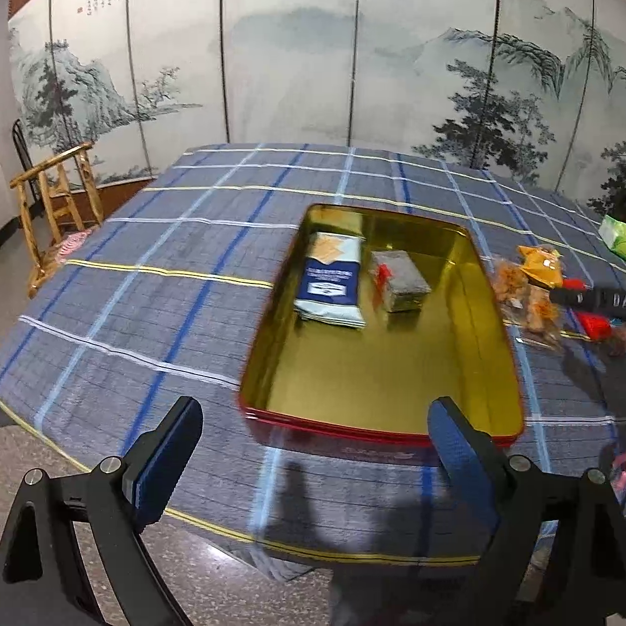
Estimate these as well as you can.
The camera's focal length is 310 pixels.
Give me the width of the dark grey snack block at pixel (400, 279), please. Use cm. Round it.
4
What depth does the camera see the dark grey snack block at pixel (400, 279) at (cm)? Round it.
26
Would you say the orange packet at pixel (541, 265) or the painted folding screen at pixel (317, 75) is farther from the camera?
painted folding screen
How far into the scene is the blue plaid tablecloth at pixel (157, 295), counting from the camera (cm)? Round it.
28
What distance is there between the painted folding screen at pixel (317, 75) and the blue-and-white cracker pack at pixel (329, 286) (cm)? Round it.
103
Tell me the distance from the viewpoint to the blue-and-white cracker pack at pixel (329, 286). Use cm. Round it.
27
